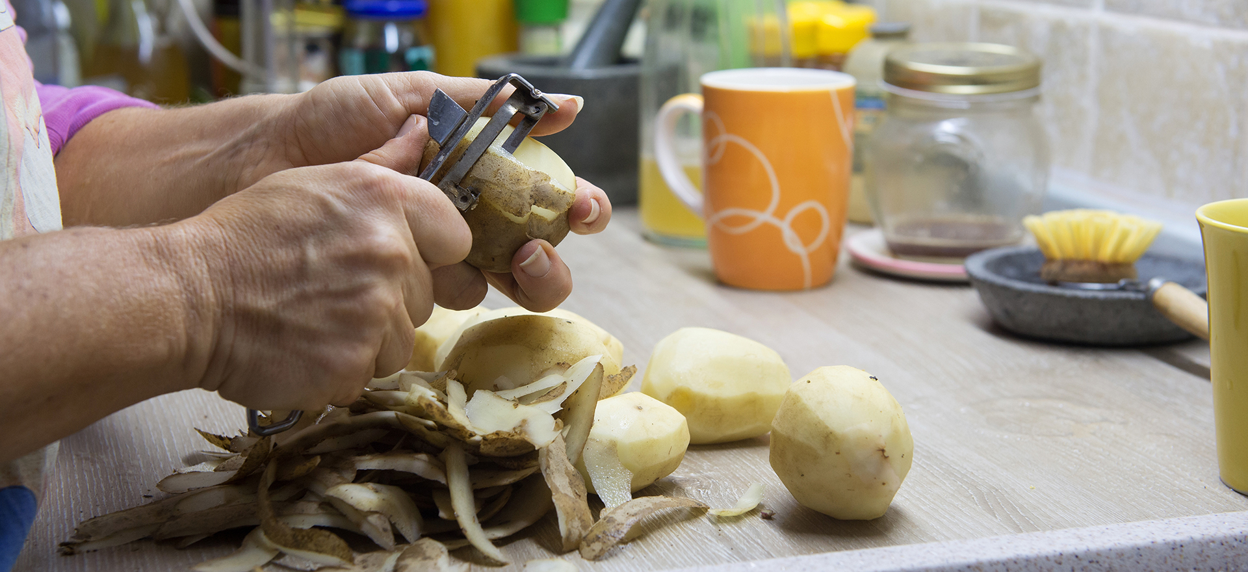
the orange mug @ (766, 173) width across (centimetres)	10.1
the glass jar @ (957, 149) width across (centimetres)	9.9
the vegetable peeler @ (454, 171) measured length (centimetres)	15.6
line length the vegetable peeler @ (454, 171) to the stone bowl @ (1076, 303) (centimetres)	31.8
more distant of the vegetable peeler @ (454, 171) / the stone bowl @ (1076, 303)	stone bowl
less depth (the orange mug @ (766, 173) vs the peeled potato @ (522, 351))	peeled potato
